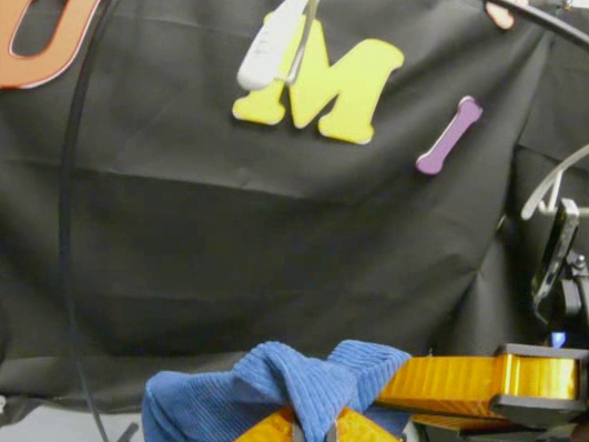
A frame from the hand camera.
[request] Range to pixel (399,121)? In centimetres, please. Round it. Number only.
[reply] 78
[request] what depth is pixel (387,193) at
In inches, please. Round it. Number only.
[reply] 35
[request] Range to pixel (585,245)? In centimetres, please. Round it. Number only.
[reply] 72
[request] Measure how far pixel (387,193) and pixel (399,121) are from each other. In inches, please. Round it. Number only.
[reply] 8
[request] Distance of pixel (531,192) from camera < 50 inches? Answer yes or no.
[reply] Yes
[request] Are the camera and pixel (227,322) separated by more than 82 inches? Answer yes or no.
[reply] No
